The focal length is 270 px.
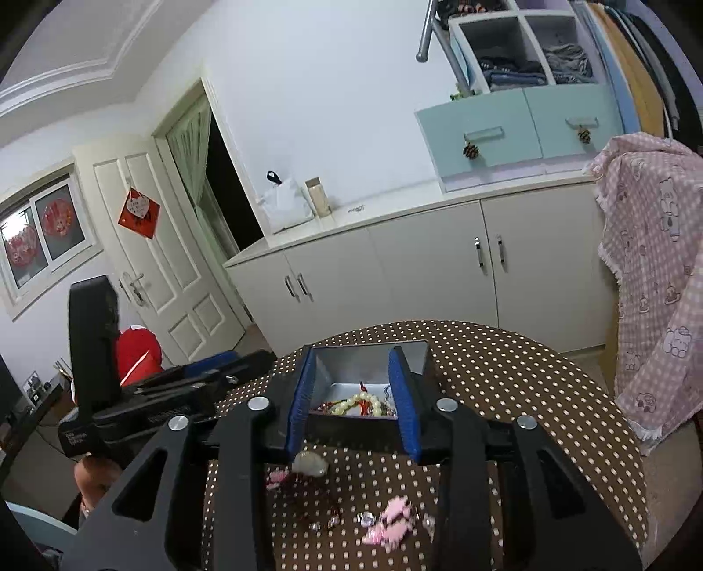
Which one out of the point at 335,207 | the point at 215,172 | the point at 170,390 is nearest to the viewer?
the point at 170,390

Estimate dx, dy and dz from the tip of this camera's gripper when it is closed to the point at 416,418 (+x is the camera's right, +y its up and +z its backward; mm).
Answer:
(19, -4, 54)

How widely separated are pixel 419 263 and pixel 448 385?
2.104 ft

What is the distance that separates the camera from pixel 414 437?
0.229 feet

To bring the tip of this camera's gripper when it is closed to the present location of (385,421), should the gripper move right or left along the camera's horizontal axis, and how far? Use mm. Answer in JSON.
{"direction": "right", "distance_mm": 26}

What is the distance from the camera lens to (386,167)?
3.860 ft

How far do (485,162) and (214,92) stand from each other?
5.348 ft

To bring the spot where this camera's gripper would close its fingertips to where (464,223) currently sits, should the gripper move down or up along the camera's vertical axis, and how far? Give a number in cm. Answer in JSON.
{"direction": "up", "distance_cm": 22.7}

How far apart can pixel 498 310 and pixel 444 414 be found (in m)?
0.912

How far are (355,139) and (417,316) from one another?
0.852 metres

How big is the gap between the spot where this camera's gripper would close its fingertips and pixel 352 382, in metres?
0.214

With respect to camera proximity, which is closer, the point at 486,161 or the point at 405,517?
the point at 405,517

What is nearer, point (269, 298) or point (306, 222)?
point (269, 298)

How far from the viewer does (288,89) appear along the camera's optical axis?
1116mm

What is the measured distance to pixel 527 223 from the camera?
66.9 centimetres

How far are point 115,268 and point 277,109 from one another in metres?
1.376

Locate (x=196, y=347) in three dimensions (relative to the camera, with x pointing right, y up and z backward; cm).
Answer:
(-115.1, -45.1, -178.2)

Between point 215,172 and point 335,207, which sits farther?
point 215,172

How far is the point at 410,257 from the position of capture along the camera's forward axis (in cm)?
87.4

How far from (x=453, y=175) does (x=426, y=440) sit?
2.861ft

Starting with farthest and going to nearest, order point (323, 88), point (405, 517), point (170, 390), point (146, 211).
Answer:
point (146, 211)
point (323, 88)
point (405, 517)
point (170, 390)

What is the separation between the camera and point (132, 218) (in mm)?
1398

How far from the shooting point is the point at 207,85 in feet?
3.999

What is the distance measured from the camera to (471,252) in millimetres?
785

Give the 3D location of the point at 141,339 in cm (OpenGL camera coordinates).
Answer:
(-78.5, -19.6, -79.1)

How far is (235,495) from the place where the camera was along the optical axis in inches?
1.70

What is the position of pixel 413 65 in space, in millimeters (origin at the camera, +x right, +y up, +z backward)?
(277, 967, -871)
